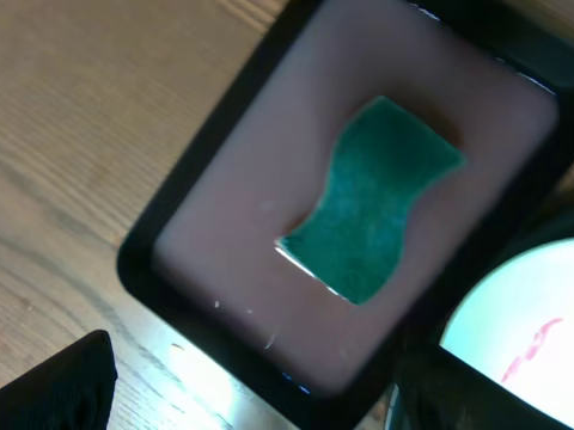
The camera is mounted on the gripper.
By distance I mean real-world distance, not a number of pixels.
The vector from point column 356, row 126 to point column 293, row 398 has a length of nineteen centimetres.
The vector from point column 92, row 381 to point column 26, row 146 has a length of twenty-eight centimetres.
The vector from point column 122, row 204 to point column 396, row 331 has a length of twenty-two centimetres.
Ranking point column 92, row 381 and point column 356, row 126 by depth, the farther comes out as point column 356, row 126.
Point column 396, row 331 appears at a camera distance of twenty-seven centimetres.
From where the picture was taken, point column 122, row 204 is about twenty-nine centimetres away.
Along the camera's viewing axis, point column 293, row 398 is twenty-seven centimetres out.
